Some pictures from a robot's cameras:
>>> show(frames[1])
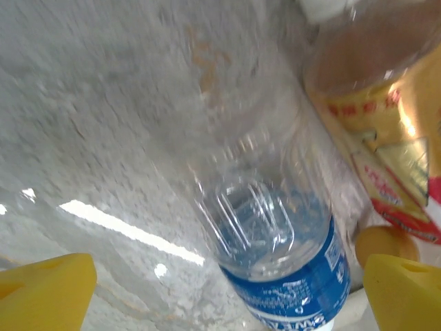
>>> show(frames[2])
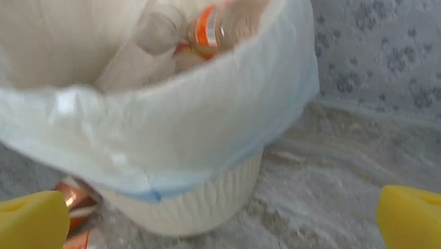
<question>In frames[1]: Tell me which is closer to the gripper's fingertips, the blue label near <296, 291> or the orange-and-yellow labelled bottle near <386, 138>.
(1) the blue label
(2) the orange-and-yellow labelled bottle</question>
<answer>1</answer>
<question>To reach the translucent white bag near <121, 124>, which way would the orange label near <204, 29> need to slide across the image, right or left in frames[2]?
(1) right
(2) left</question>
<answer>2</answer>
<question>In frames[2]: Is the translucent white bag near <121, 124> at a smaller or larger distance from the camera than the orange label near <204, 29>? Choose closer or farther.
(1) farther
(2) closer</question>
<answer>2</answer>
